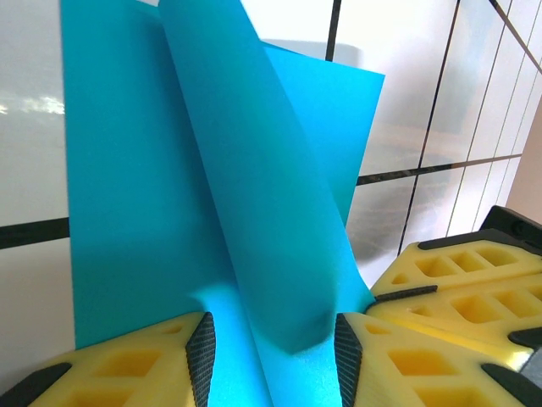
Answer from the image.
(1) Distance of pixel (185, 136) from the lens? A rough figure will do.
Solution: About 74 mm.
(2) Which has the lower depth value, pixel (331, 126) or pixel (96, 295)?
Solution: Pixel (96, 295).
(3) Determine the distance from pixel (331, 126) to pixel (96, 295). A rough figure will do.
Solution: About 81 mm.
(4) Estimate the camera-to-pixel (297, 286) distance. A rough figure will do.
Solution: About 86 mm.
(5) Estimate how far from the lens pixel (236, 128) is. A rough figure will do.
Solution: About 68 mm.
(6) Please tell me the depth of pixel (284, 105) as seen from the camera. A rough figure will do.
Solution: About 70 mm.
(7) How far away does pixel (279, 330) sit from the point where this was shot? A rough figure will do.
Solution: About 92 mm.
